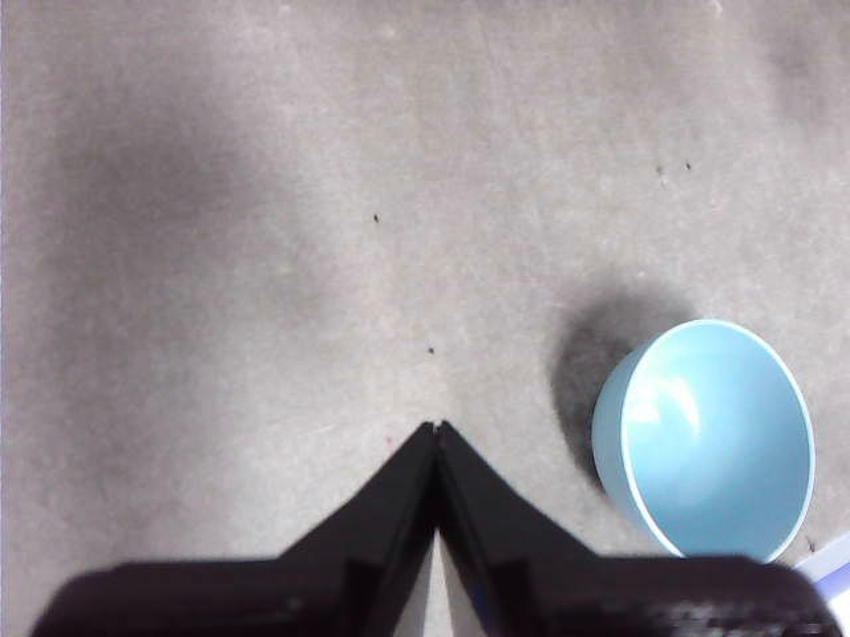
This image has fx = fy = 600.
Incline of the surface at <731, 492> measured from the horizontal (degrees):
61°
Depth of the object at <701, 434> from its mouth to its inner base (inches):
2.2 in
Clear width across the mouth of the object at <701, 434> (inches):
4.6 in
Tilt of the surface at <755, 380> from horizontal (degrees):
71°
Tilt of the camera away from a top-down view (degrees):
22°
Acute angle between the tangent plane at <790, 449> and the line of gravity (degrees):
20°
